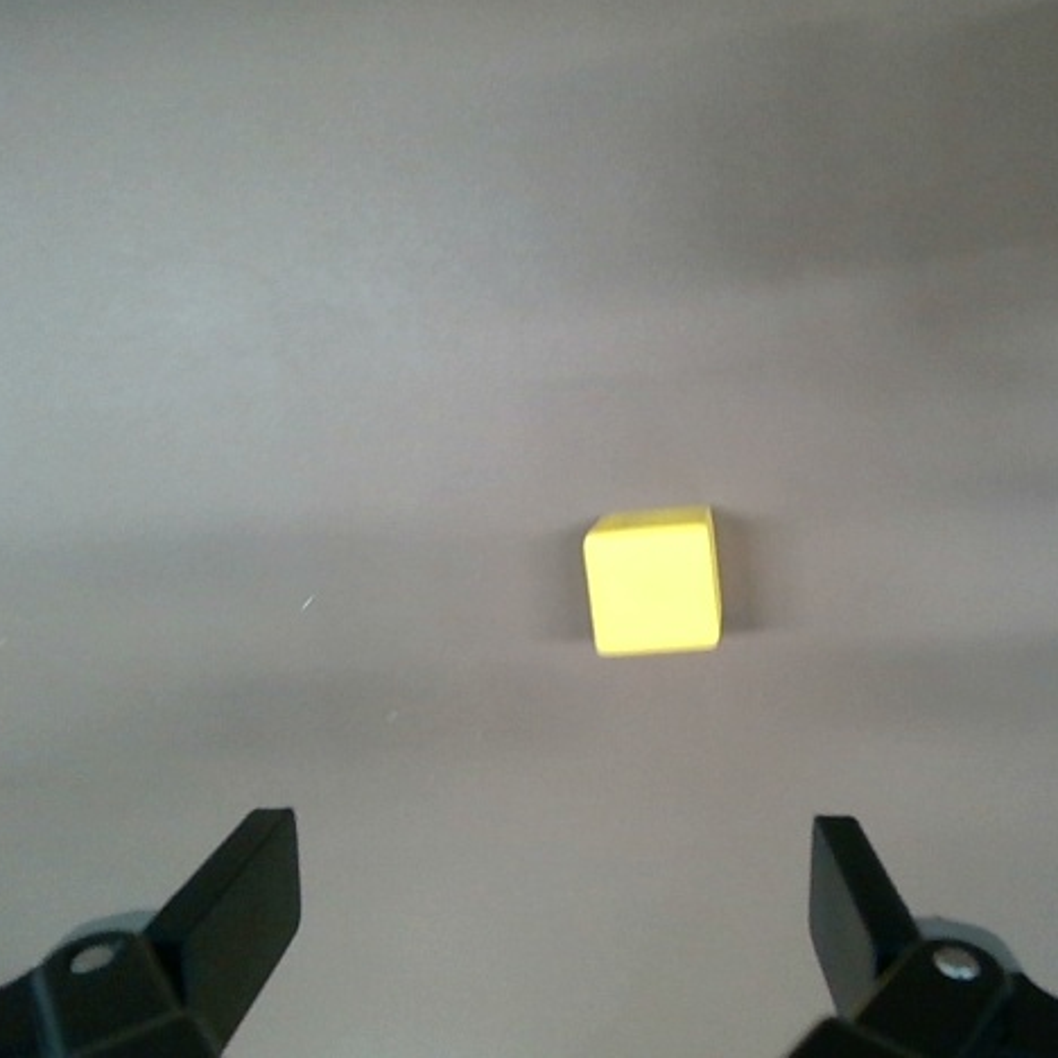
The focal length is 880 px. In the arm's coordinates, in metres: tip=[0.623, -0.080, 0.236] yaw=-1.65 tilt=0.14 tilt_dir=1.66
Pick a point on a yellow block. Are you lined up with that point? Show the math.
Yellow block: pixel (652, 573)
Where the gripper would land: (652, 605)
Gap right in the image ≈ 0.000 m
Gap up in the image ≈ 0.013 m
Image right, in the arm's axes = (cos(yaw), sin(yaw)) = (cos(-1.65), sin(-1.65)) = (-0.079, -0.997)
Image up, in the arm's axes = (-sin(yaw), cos(yaw)) = (0.997, -0.079)
Move = gap right * image right + gap up * image up = 0.000 * (-0.079, -0.997) + 0.013 * (0.997, -0.079) = (0.013, -0.001) m
Target = tip + move = (0.623, -0.080) + (0.013, -0.001) = (0.636, -0.081) m
Distance to move = sqrt(0.013^2 + (-0.001)^2) = 0.013 m
Lined up (within 0.02 m)? 0.013 < 0.02, so yes
